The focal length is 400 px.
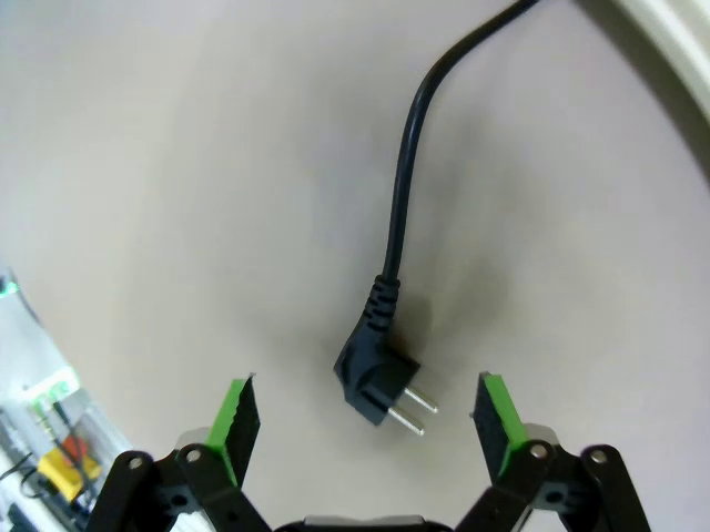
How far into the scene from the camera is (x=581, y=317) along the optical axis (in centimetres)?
17.7

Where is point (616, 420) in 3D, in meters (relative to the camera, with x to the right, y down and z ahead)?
(0.147, 0.083, 0.184)

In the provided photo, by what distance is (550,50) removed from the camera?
15.3 centimetres

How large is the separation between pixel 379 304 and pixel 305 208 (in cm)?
6.0

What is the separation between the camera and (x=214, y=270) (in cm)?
21.1

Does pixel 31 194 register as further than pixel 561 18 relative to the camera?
Yes

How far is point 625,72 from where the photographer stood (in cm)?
14.6

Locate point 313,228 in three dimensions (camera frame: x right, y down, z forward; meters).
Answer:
(-0.021, -0.022, 0.195)

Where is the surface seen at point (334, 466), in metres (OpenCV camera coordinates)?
(-0.013, 0.115, 0.223)

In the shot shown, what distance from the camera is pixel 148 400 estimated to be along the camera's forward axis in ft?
0.798

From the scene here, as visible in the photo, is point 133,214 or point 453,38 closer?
point 453,38

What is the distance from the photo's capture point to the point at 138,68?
196mm

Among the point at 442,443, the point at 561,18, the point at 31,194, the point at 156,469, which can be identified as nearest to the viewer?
the point at 156,469

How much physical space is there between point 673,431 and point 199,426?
303 mm

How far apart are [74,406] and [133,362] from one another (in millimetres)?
342

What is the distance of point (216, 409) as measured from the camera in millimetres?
232

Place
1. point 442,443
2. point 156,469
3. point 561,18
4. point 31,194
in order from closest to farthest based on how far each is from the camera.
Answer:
point 156,469, point 561,18, point 442,443, point 31,194

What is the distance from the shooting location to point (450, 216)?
7.12 inches

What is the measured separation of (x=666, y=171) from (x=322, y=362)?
20.5cm

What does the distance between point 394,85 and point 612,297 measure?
0.486 feet

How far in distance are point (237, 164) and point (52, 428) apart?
19.32 inches

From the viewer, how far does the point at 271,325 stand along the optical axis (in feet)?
0.692

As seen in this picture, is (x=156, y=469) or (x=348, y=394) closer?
(x=156, y=469)
